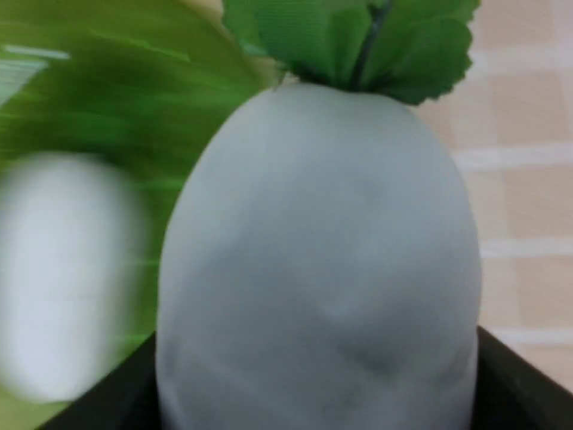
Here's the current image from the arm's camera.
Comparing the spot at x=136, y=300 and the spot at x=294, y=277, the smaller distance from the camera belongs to the spot at x=294, y=277.
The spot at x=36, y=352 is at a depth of 25.3 cm.
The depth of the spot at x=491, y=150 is 21.5 cm.
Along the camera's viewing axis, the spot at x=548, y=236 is 21.9 cm out.
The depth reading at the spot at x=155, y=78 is 24.8 cm.
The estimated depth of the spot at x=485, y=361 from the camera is 9.4 cm.
